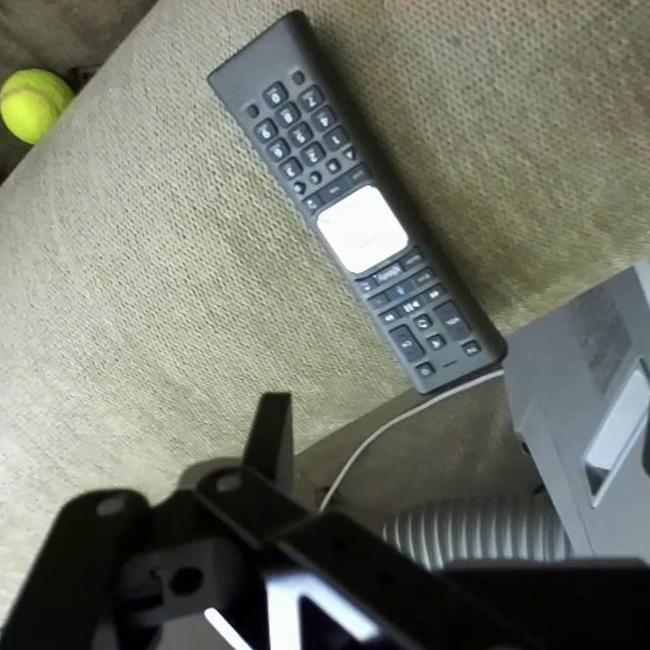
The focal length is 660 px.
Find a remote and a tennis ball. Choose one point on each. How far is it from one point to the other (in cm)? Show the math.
Remote: at (277, 87), depth ≈ 28.1 cm
Tennis ball: at (37, 96), depth ≈ 54.2 cm
Difference in the image plane ≈ 24.1 cm
Depth difference = 54.2 − 28.1 = 26.1 cm
Straight-line distance = √(difference in the image plane² + depth difference²) = √(24.1² + 26.1²) = 35.5 cm
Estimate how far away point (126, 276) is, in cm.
36.9
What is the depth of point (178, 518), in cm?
11.2
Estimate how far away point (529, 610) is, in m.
0.087
